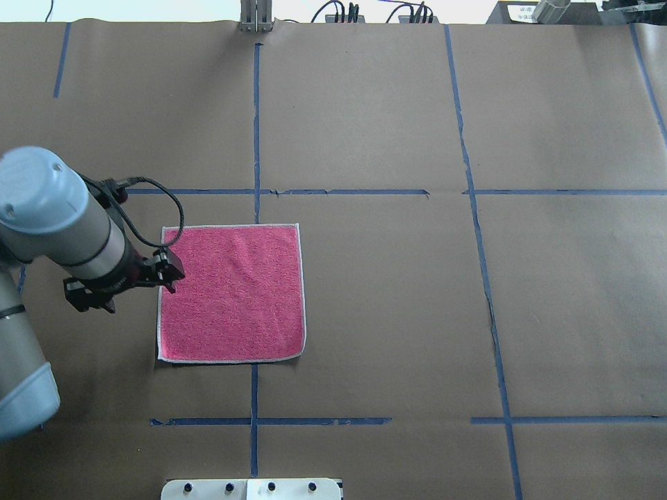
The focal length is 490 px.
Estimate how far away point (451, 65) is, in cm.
100.1
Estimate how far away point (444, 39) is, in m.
1.028
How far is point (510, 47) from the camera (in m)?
1.024
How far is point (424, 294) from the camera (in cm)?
83.1
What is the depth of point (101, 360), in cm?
78.9
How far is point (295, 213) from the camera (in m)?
0.886
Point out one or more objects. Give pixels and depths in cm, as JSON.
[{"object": "black metal plate", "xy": [505, 12], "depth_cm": 110.7}, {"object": "aluminium frame post", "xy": [256, 15], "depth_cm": 99.1}]
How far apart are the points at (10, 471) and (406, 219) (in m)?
0.763
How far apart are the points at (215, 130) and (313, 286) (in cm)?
36.3
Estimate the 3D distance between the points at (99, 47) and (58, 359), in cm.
64.3
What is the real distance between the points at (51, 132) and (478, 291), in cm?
83.8
